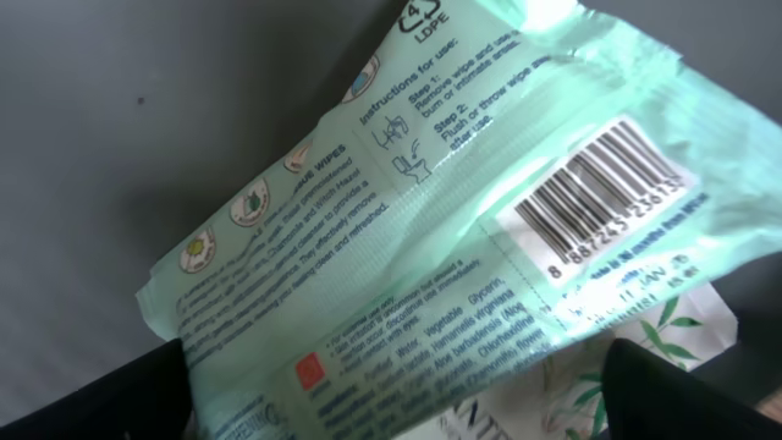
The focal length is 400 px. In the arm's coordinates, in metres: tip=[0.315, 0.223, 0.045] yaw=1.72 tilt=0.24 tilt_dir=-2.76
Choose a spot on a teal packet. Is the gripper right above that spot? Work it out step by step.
Teal packet: at (528, 185)
Where the gripper would land: (389, 361)
Gap right in the picture: about 0.026 m
Gap up in the picture: about 0.045 m
Picture right, in the arm's axes = (cos(yaw), sin(yaw)) = (cos(1.72), sin(1.72)) = (-0.149, 0.989)
Picture up, in the arm's axes = (-sin(yaw), cos(yaw)) = (-0.989, -0.149)
Move = gap right * picture right + gap up * picture up = 0.026 * (-0.149, 0.989) + 0.045 * (-0.989, -0.149) = (-0.048, 0.019) m
Goal = tip + move = (0.315, 0.223) + (-0.048, 0.019) = (0.267, 0.242) m
Length of the move = sqrt((-0.048)^2 + 0.019^2) = 0.052 m
Lined up (within 0.02 m)? 0.052 >= 0.02, so no
